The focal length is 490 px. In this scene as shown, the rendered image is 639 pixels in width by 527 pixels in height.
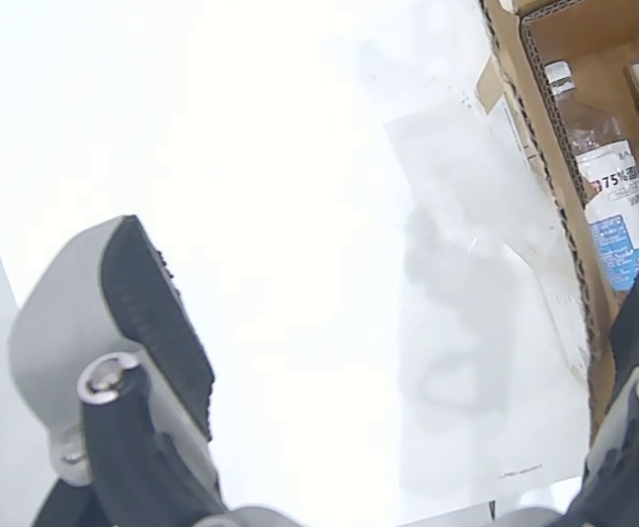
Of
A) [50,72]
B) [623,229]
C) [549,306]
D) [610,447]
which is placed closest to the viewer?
[610,447]

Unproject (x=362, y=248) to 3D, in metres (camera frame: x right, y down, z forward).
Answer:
(0.034, -0.012, 0.388)

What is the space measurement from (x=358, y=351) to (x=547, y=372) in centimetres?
15.4

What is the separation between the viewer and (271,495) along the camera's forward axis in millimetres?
431

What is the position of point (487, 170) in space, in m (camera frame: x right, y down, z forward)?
(0.130, -0.072, 0.359)

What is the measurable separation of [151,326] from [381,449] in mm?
349

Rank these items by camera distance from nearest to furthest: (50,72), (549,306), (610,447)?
(610,447) → (549,306) → (50,72)

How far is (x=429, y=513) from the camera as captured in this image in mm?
406

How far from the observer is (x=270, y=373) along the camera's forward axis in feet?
1.369

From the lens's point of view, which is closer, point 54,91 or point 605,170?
point 605,170

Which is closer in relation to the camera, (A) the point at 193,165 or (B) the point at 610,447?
(B) the point at 610,447

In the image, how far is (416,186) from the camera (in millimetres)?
372

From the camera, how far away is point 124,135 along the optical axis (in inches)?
16.28

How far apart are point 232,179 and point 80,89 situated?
0.147 metres

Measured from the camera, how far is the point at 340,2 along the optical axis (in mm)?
364

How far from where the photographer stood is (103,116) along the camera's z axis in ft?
1.360

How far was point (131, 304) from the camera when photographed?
0.098m

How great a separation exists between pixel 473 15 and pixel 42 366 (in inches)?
14.45

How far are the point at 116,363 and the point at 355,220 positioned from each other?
0.311m

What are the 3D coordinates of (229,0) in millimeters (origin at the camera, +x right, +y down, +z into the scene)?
(-72, -208, 381)

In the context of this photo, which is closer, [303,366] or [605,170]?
[605,170]

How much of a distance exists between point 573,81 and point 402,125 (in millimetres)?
133

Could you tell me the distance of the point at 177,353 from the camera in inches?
4.14
